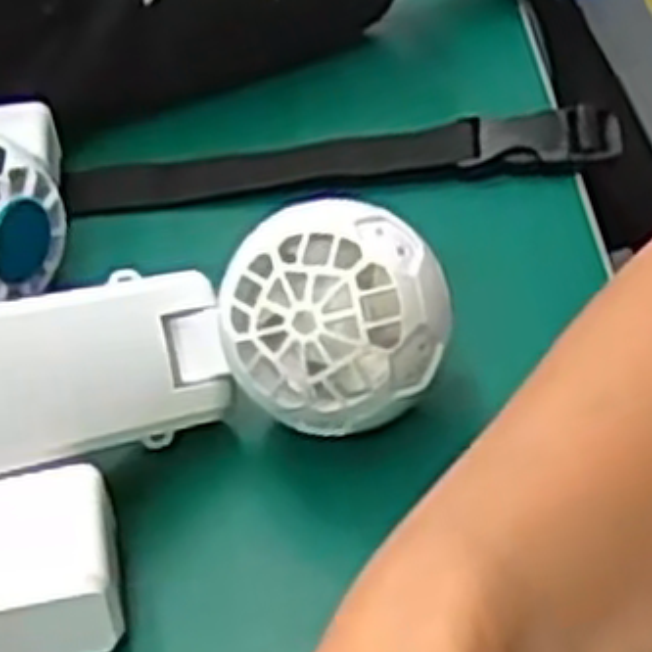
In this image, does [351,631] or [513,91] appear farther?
[513,91]

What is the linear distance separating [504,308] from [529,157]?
6.0cm

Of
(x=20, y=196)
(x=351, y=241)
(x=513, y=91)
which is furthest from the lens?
(x=513, y=91)

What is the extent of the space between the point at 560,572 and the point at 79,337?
0.566 feet

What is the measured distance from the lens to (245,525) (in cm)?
38.4

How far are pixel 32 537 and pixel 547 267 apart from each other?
0.23m

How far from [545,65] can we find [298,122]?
0.12 m

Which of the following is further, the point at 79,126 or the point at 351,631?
the point at 79,126

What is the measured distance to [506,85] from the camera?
62.4cm

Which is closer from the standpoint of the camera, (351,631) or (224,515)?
(351,631)

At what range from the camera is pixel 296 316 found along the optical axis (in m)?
0.36

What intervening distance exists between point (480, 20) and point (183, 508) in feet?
0.96

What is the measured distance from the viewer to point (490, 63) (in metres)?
0.61

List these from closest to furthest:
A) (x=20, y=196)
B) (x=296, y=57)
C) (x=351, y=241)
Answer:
(x=351, y=241) → (x=20, y=196) → (x=296, y=57)

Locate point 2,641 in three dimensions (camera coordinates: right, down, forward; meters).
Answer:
(-0.077, 0.075, 0.335)

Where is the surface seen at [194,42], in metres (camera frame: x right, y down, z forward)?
(-0.051, -0.111, 0.536)

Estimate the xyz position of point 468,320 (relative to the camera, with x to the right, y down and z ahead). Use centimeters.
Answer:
(5.3, -0.2, 51.4)

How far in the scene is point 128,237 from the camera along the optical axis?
19.69 inches

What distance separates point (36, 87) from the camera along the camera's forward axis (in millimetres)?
511

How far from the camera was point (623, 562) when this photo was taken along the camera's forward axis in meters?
0.25

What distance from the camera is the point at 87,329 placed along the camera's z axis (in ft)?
1.22

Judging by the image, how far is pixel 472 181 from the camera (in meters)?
0.48

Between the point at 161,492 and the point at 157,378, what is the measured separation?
0.113ft
